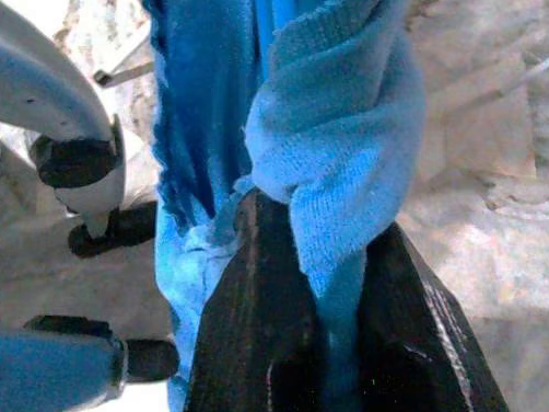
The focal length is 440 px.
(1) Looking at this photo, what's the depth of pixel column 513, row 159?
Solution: 93 cm
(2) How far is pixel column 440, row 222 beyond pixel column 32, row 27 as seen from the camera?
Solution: 49 cm
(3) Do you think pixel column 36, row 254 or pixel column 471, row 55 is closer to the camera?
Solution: pixel column 36, row 254
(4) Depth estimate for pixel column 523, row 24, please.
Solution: 106 cm
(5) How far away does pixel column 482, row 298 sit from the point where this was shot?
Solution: 83 cm
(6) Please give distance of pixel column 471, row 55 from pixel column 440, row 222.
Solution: 43 cm
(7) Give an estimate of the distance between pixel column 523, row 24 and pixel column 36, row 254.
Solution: 120 cm
